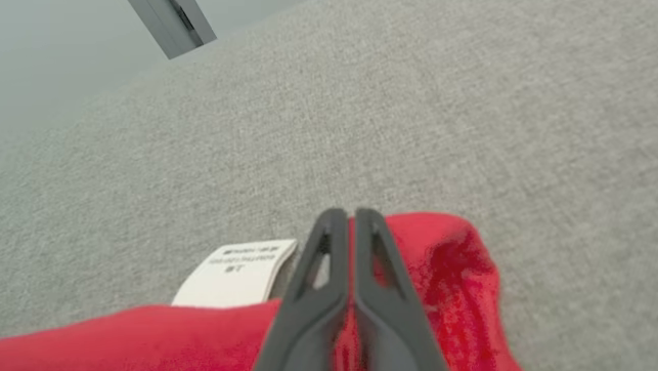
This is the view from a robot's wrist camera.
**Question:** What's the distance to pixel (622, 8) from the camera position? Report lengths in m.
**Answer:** About 0.172 m from the camera.

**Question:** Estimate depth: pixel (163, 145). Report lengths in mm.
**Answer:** The camera is 220 mm from pixel (163, 145).

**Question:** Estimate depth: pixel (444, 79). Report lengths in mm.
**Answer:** 178 mm.

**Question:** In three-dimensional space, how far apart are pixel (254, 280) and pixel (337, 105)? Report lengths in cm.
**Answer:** That's roughly 8.1 cm.

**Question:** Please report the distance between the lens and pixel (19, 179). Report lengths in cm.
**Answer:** Somewhere near 25.3 cm.

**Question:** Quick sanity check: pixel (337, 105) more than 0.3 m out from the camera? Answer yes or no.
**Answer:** no

